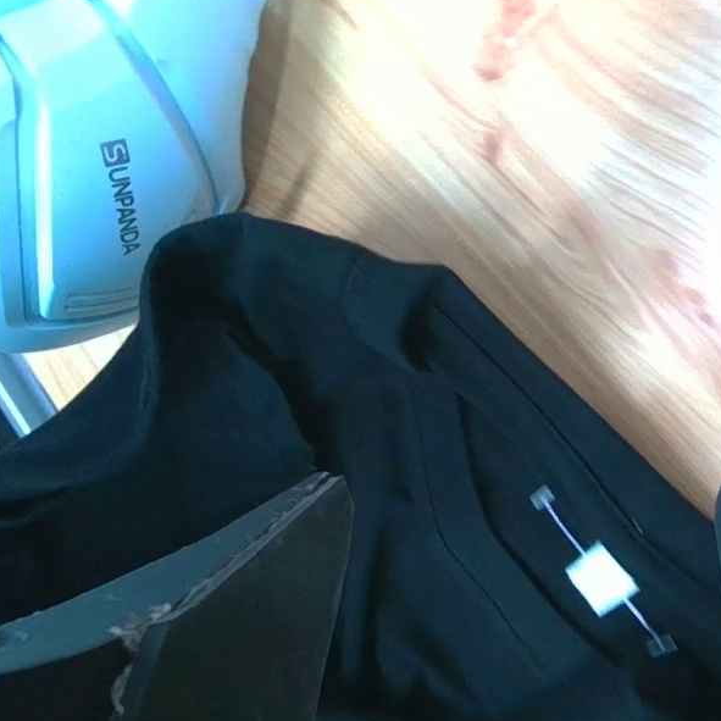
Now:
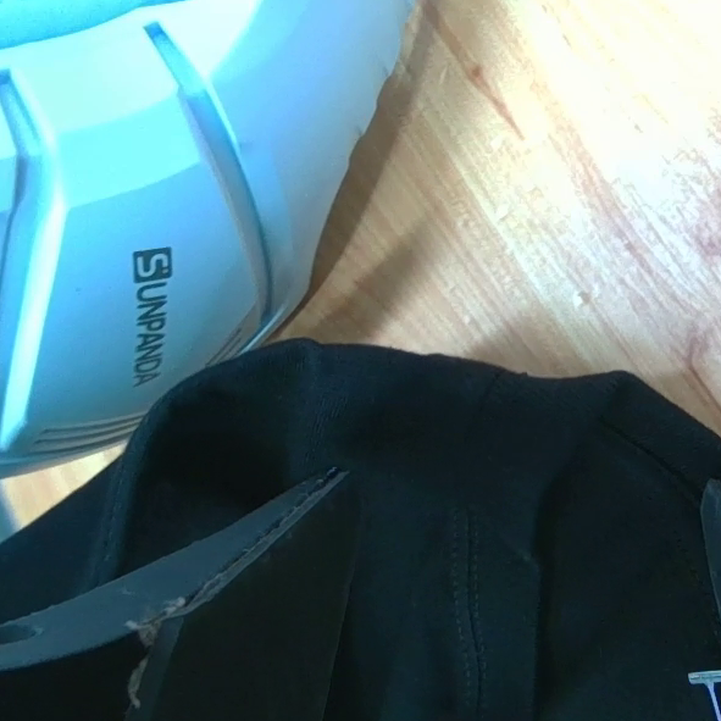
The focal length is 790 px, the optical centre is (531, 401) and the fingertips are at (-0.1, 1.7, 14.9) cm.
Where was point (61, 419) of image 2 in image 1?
[80, 286]
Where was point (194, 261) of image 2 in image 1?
[146, 152]
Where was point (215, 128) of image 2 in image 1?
[139, 53]
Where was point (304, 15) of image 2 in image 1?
out of view
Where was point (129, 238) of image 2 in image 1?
[96, 135]
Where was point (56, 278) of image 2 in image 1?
[52, 168]
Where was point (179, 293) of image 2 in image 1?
[140, 176]
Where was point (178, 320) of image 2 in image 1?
[144, 199]
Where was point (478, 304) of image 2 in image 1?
[357, 162]
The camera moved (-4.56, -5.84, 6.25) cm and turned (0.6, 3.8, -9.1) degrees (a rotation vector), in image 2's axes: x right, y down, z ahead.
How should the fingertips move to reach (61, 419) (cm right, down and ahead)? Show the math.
Same point in image 1: (80, 286)
Lens distortion: small
Corrected for the turn = (80, 286) rotated by (-0.6, -3.8, 9.1) degrees = (34, 213)
Parallax in y = 213 - 419 = -206 px
Pixels from centre = 213 - 401 = -188 px
Depth = (focal length × move down - pixels from centre × move ahead) / parallax = (790 × (-5.84) - (-188) × 6.25) / (-206) = (-4613.6 - (-1175)) / (-206) = -3438.6 / (-206) = 16.7 cm
Right of the camera = (x - centre x) × depth / focal length = (61 - 531) × 16.7 / 790 = -9.9 cm
Down from the camera = (y - centre y) × depth / focal length = (419 - 401) × 16.7 / 790 = 0.4 cm
From the fingertips = (right, down, depth) - fingertips = (-9.9, 0.4, 16.7) - (-0.1, 1.7, 14.9) = (-9.8, -1.3, 1.8) cm
Between the fingers? no
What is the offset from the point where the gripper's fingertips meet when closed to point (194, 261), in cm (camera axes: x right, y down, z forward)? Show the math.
Same point in image 1: (146, 152)
Lens distortion: small
Corrected for the turn = (146, 152) rotated by (-0.6, -3.8, 9.1) degrees = (126, 89)
Parallax in y = 89 - 261 = -172 px
Pixels from centre = 89 - 401 = -312 px
Depth = (focal length × move down - pixels from centre × move ahead) / parallax = (790 × (-5.84) - (-312) × 6.25) / (-172) = (-4613.6 - (-1950)) / (-172) = -2663.6 / (-172) = 15.5 cm
Right of the camera = (x - centre x) × depth / focal length = (194 - 531) × 15.5 / 790 = -6.6 cm
Down from the camera = (y - centre y) × depth / focal length = (261 - 401) × 15.5 / 790 = -2.7 cm
From the fingertips = (right, down, depth) - fingertips = (-6.6, -2.7, 15.5) - (-0.1, 1.7, 14.9) = (-6.5, -4.4, 0.6) cm
Between the fingers? no
